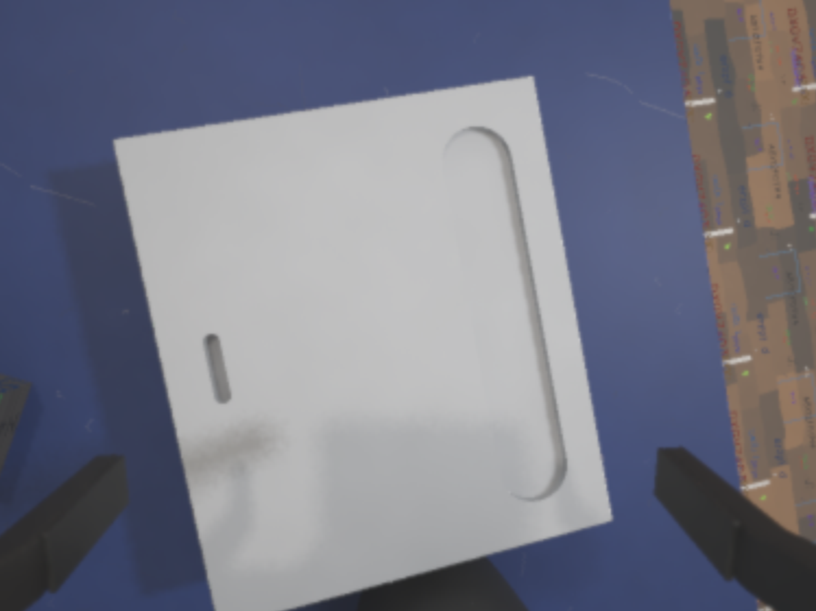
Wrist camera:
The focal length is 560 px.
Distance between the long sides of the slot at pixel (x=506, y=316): 2.6 centimeters
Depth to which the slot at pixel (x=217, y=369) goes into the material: 0.7 centimeters
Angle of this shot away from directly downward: 10°
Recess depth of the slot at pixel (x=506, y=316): 0.4 centimeters
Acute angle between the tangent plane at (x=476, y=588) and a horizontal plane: 88°
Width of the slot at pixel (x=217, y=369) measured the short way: 0.6 centimeters
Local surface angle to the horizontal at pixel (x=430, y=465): 0°
